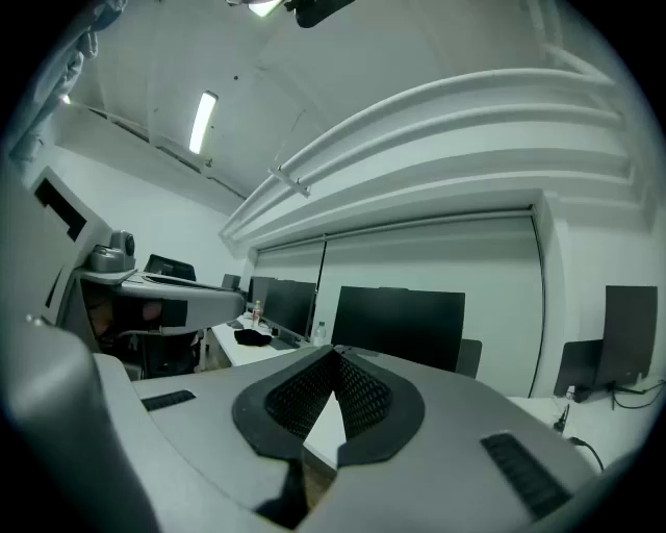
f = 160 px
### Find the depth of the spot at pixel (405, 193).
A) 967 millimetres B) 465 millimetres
A)

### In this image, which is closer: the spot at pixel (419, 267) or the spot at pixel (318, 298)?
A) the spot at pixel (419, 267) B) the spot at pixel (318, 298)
A)

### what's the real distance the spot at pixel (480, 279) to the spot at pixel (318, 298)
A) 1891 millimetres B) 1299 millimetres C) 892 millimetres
B)

